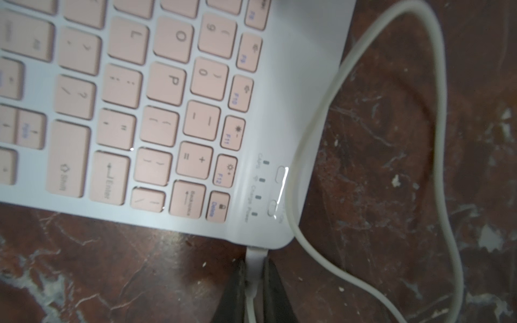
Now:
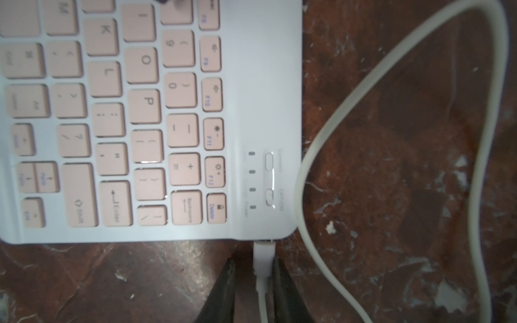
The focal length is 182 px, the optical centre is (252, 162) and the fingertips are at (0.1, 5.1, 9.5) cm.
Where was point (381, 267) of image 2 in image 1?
[437, 216]
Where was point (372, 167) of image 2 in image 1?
[434, 121]
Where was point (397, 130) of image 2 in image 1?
[456, 85]
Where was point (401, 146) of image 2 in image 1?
[459, 100]
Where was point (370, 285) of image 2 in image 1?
[427, 233]
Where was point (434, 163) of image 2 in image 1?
[485, 116]
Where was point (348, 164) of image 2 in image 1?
[413, 119]
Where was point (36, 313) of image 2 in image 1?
[98, 292]
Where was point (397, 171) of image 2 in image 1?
[455, 125]
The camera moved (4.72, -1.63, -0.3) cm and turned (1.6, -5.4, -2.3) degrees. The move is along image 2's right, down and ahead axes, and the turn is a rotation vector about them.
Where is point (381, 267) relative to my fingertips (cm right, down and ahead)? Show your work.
Match in image 1: (437, 216)
Lens distortion: small
With the camera's turn undone = (437, 216) rotated by (-1.6, 5.4, 2.3) degrees = (475, 237)
Parallax in x = 475 - 381 = 94 px
Pixels from centre = 475 - 252 = 223 px
Depth = (focal length * move right - pixels from centre * move ahead) / parallax = (182 * 4.72 - 223 * (-0.3)) / 94 = (859.04 - (-66.9)) / 94 = 925.94 / 94 = 9.9 cm
Right of the camera ≈ 7.0 cm
Down from the camera ≈ 5.3 cm
Offset = (right, down, depth) - fingertips = (7.0, 5.3, 9.9) - (0.1, 5.1, 9.5) = (6.9, 0.2, 0.4) cm
If I closed now, would that point be between the fingertips? no
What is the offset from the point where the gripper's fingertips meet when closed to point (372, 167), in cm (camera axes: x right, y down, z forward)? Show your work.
Match in image 1: (434, 121)
Lens distortion: small
With the camera's turn undone = (434, 121) rotated by (-1.6, 5.4, 2.3) degrees = (472, 131)
Parallax in x = 472 - 372 = 100 px
Pixels from centre = 472 - 252 = 220 px
Depth = (focal length * move right - pixels from centre * move ahead) / parallax = (182 * 4.72 - 220 * (-0.3)) / 100 = (859.04 - (-66)) / 100 = 925.04 / 100 = 9.3 cm
Right of the camera = (x - centre x) * depth / focal length = (372 - 252) * 9.3 / 182 = 6.1 cm
Down from the camera = (y - centre y) * depth / focal length = (167 - 162) * 9.3 / 182 = 0.3 cm
Offset = (right, down, depth) - fingertips = (6.1, 0.3, 9.3) - (0.1, 5.1, 9.5) = (6.0, -4.8, -0.2) cm
If I closed now, would that point be between the fingertips? no
